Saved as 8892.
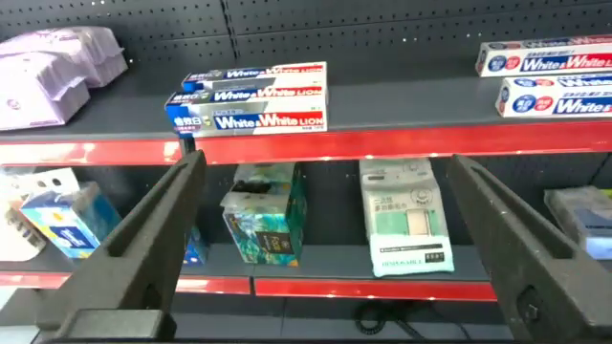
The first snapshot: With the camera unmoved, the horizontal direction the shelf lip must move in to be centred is left.
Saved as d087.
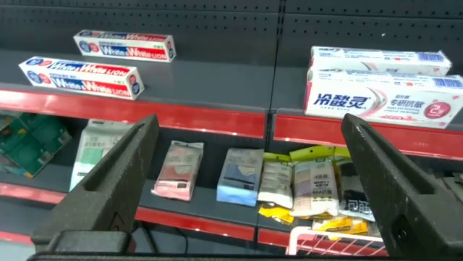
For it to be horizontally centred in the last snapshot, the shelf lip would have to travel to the left.
